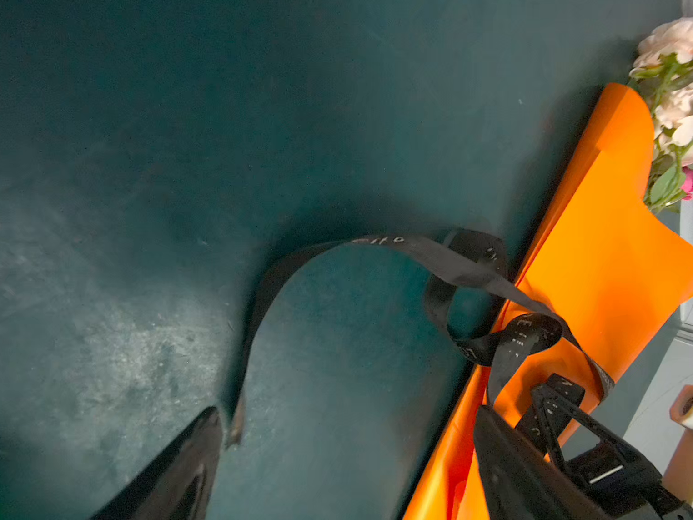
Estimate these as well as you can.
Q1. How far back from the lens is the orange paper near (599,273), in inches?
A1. 11.6 inches

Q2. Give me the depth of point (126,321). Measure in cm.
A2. 13.9 centimeters

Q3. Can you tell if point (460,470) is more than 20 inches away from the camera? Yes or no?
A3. no

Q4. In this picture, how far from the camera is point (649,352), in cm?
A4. 60.2 centimeters

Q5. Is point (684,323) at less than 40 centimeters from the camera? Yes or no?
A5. no

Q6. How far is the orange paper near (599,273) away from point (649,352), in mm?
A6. 492 millimeters

